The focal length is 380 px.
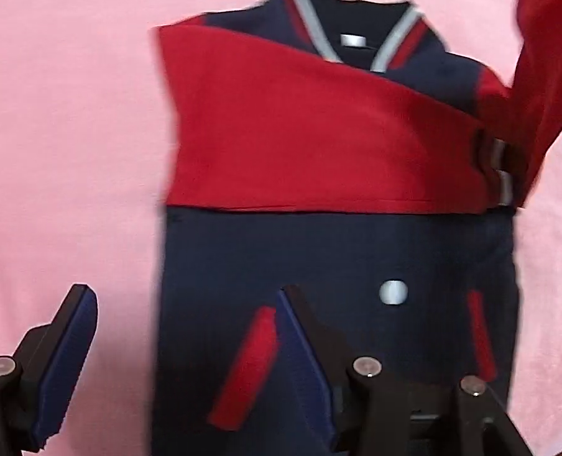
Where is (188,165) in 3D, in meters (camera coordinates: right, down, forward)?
(-0.063, -0.043, 0.255)

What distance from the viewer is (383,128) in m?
0.271

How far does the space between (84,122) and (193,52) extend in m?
0.099

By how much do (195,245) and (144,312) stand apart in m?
0.058

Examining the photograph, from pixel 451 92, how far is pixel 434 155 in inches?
2.31

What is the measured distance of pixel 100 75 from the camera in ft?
0.838

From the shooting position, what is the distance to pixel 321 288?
0.829 feet

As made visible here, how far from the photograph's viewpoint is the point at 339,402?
0.077 metres

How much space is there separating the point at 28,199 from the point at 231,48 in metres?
0.188

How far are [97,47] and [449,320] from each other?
35.0cm

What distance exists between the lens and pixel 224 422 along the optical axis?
8.99 inches

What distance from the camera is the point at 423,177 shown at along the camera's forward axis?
0.277 meters

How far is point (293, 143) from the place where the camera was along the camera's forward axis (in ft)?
0.851

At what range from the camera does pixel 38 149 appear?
0.776ft

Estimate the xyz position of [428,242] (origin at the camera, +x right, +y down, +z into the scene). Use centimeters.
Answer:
(11.2, 1.2, 27.3)

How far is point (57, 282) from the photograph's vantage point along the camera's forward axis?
23.0 centimetres

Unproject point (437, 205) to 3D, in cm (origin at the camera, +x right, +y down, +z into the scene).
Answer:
(12.2, -1.5, 27.7)

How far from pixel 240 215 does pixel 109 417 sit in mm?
173
